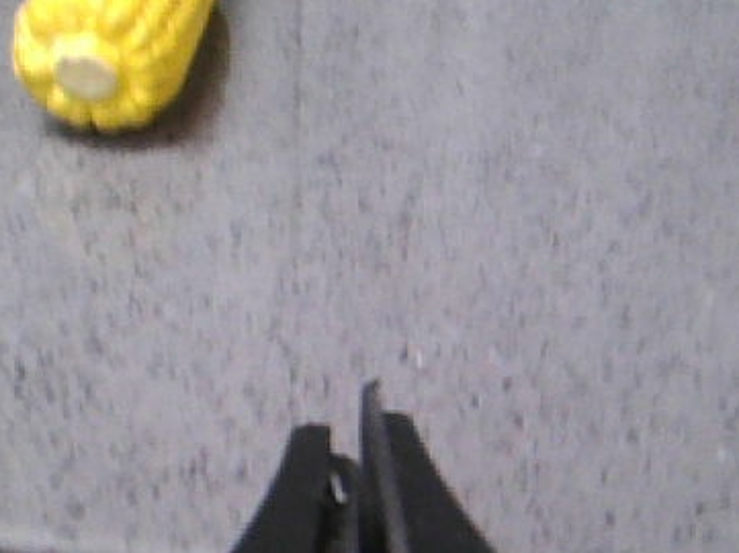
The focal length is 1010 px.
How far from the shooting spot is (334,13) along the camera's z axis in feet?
1.30

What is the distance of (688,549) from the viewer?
0.19 m

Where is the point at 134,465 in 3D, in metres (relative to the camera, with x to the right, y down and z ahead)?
(-0.046, 0.037, 0.198)

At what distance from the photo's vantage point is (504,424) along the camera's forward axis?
21.5 cm

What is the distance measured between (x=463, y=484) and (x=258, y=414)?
1.75 inches

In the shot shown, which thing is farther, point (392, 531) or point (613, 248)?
point (613, 248)

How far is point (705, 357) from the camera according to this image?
0.24 m

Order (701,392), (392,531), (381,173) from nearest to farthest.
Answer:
(392,531) → (701,392) → (381,173)

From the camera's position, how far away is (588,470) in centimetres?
20.7

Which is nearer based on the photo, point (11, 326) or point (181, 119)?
point (11, 326)

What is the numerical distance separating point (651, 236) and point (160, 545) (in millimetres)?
159

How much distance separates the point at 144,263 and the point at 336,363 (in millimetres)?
60

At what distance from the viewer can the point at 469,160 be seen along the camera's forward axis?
1.003ft

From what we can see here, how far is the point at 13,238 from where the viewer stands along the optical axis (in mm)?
256

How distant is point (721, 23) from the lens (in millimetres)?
413

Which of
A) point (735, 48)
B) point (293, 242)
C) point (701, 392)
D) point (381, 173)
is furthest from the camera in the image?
point (735, 48)

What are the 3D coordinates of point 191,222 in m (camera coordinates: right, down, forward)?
(-0.048, -0.015, 0.268)

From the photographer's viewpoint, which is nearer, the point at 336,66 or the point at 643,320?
the point at 643,320

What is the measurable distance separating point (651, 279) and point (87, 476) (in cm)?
14.8

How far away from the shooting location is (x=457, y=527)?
0.09 m

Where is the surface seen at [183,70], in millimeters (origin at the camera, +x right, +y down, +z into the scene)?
(-56, -62, 299)

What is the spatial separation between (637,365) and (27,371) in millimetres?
136

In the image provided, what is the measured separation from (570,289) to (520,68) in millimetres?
133
